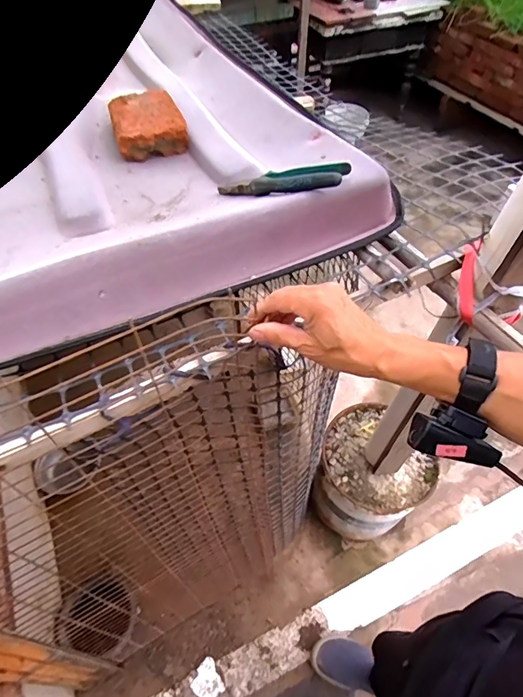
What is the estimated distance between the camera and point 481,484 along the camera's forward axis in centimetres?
139.7

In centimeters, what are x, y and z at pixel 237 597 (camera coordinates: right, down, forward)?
(-6.7, 69.0, 121.0)

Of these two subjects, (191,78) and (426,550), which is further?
(426,550)

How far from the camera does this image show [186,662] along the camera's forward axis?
1.115 meters

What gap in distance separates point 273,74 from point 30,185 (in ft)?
2.502

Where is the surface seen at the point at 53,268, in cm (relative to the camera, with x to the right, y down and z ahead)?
(-22.5, -8.7, 47.3)

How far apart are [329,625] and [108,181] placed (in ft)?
3.924

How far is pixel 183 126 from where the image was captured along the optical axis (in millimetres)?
756

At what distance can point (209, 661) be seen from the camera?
1.112 m

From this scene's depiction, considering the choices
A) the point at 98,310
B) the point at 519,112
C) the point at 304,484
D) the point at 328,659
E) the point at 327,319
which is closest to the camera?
the point at 327,319

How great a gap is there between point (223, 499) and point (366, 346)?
1.658ft

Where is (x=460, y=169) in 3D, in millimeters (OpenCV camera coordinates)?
(299, -269, 656)

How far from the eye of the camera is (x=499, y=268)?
20.65 inches

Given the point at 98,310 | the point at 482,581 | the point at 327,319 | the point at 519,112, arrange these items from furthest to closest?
the point at 519,112 → the point at 482,581 → the point at 98,310 → the point at 327,319

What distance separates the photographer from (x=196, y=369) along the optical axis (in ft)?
1.568

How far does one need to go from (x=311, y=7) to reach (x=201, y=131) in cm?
207.9

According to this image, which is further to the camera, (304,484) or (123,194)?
(304,484)

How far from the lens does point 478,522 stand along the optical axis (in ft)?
4.456

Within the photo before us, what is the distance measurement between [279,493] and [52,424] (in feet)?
1.726

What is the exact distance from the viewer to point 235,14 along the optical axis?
7.690 ft

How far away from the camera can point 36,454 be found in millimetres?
428

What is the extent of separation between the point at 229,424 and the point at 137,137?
19.89 inches

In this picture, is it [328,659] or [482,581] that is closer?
[328,659]
